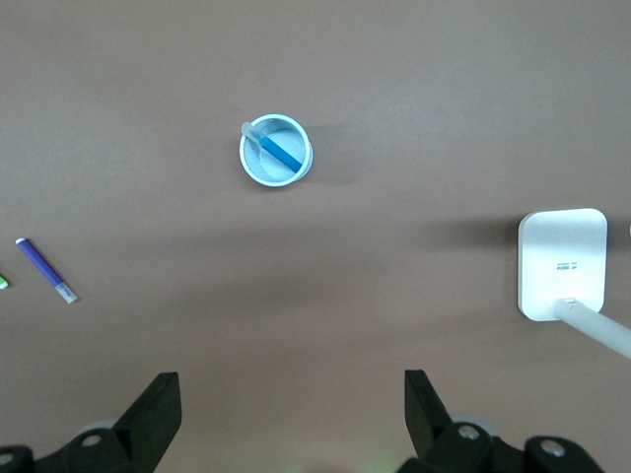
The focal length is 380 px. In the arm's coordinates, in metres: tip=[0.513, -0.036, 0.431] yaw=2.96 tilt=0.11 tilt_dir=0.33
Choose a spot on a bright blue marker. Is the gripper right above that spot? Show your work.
Bright blue marker: at (250, 132)
Going straight down, the gripper lands at: (334, 229)
Error right in the image: about -0.099 m
Error up in the image: about 0.136 m
Image right, in the arm's axes = (cos(yaw), sin(yaw)) = (cos(2.96), sin(2.96)) = (-0.984, 0.181)
Image up, in the arm's axes = (-sin(yaw), cos(yaw)) = (-0.181, -0.984)
Move = error right * image right + error up * image up = -0.099 * (-0.984, 0.181) + 0.136 * (-0.181, -0.984) = (0.073, -0.152) m
Target = tip + move = (0.513, -0.036) + (0.073, -0.152) = (0.586, -0.188) m
Length of the move = sqrt(0.073^2 + (-0.152)^2) = 0.169 m
Lined up (within 0.02 m)? 0.169 >= 0.02, so no
